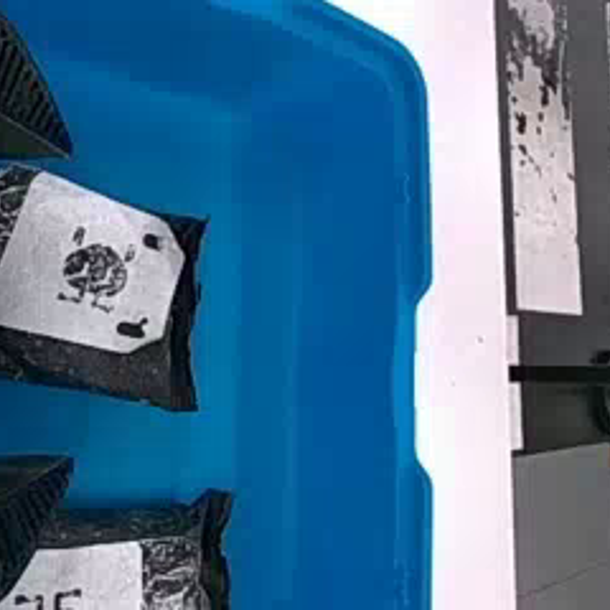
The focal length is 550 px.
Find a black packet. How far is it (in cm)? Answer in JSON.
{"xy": [26, 283], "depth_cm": 19.2}
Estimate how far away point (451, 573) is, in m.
0.355
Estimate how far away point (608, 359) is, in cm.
200.2
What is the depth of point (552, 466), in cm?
173.0
